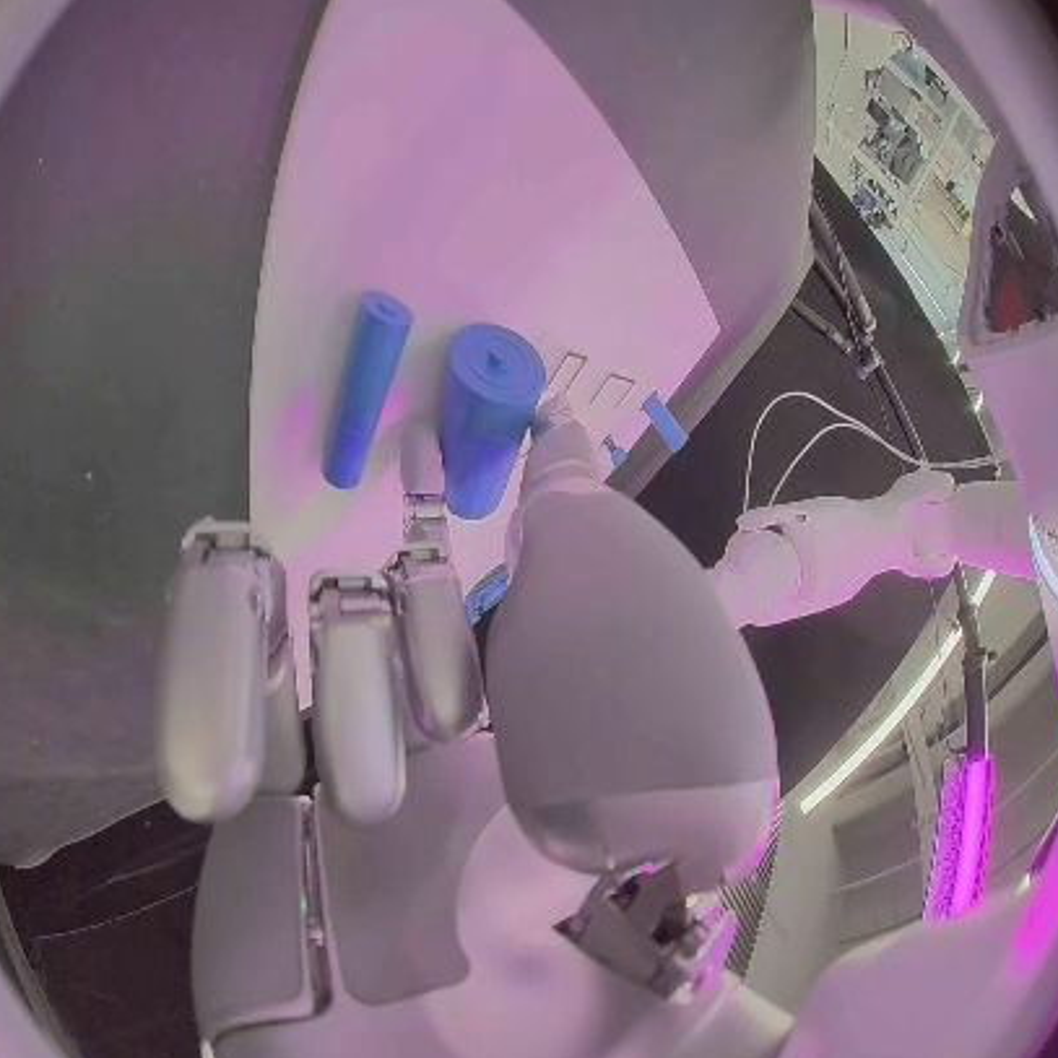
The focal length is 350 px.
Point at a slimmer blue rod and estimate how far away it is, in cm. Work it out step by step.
Pixel: (362, 383)
Endpoints: (344, 486), (388, 296)
Apparent span = sqrt((388 - 344)^2 + (486 - 296)^2) = 195 px
Physical span: about 4.8 cm
Distance = focal length * physical span / apparent span = 350 * 4.8 / 195 = 8.6 cm
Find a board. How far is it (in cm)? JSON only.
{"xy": [534, 144], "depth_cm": 7.4}
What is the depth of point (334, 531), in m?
0.144
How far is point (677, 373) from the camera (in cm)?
29.9
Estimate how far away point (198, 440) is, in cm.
7.7
